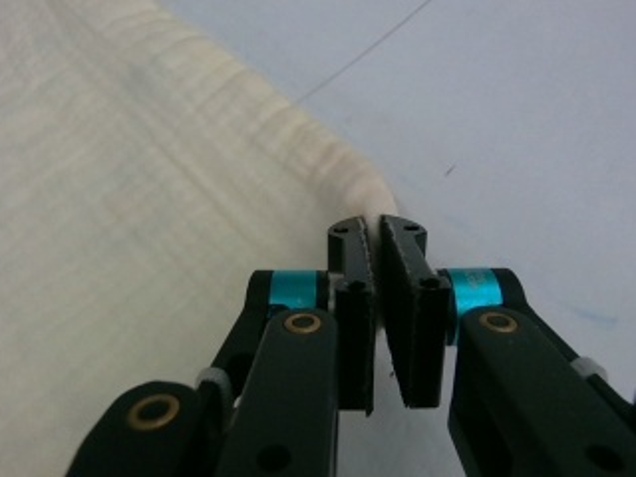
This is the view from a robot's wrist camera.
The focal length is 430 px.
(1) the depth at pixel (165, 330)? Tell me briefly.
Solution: Pixel (165, 330) is at a depth of 12.2 centimetres.
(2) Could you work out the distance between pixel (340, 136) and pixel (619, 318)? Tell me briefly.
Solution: Going straight from pixel (340, 136) to pixel (619, 318) covers 9.6 centimetres.
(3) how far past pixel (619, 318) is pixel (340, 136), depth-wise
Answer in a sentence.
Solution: Subtracting the depth of pixel (619, 318) from that of pixel (340, 136) gives 2.8 centimetres.
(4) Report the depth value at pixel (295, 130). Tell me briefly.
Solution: Pixel (295, 130) lies at roughly 13.3 centimetres from the camera.
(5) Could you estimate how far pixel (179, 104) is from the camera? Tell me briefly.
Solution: Pixel (179, 104) lies at roughly 15.3 centimetres from the camera.
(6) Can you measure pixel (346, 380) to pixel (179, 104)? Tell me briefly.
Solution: The straight-line distance between pixel (346, 380) and pixel (179, 104) is 11.8 centimetres.
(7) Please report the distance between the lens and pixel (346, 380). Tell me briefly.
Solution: The picture puts pixel (346, 380) at a depth of 7.9 centimetres.
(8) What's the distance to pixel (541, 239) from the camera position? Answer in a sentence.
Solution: From the look of it, pixel (541, 239) is 12.5 centimetres from the camera.
